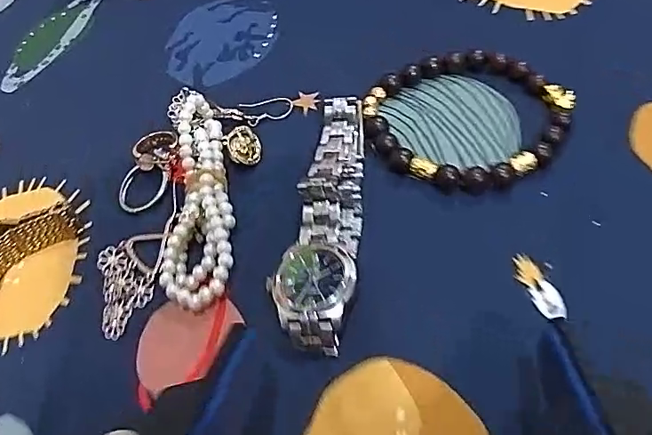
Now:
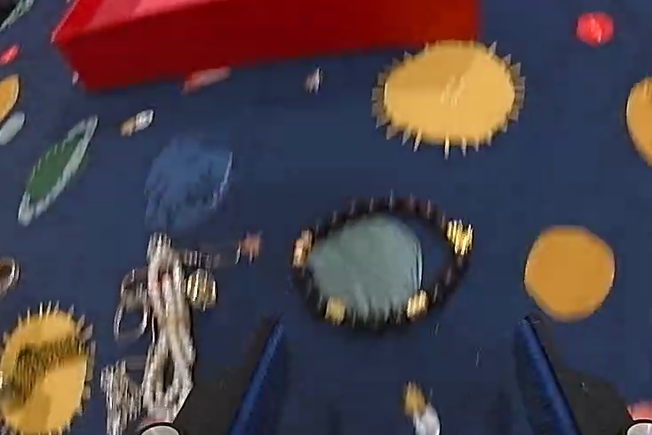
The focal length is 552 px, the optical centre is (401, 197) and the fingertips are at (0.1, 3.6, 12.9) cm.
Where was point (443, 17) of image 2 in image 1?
out of view
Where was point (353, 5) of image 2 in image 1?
out of view
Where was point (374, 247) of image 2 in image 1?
[459, 106]
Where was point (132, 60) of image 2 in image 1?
out of view
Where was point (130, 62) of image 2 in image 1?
out of view
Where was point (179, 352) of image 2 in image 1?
[216, 217]
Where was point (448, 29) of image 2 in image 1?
out of view
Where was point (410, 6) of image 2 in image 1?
out of view
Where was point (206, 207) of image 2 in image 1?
[246, 63]
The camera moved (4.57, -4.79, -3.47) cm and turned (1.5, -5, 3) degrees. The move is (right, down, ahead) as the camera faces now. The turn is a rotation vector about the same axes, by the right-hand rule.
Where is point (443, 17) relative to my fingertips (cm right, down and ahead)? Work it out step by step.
Match in image 1: out of view, so can't triangulate
Depth by eye ~ 26.0 cm
Right of the camera ~ 2.1 cm
Down from the camera ~ -8.8 cm
From the fingertips = (right, down, depth) - fingertips = (2.1, -8.8, 26.0) - (0.1, 3.6, 12.9) = (2.0, -12.4, 13.1) cm
Would the fingertips close on that exact spot? no
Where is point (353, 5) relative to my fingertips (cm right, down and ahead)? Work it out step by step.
Match in image 1: out of view, so can't triangulate
Depth by eye ~ 25.5 cm
Right of the camera ~ -2.3 cm
Down from the camera ~ -9.3 cm
From the fingertips = (right, down, depth) - fingertips = (-2.3, -9.3, 25.5) - (0.1, 3.6, 12.9) = (-2.4, -12.9, 12.6) cm
Would the fingertips close on that exact spot? no
